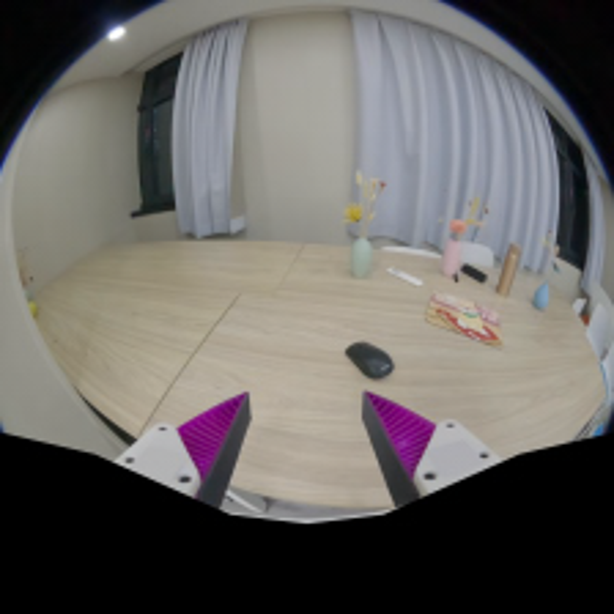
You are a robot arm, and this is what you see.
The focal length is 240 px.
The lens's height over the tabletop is 35.2 centimeters.
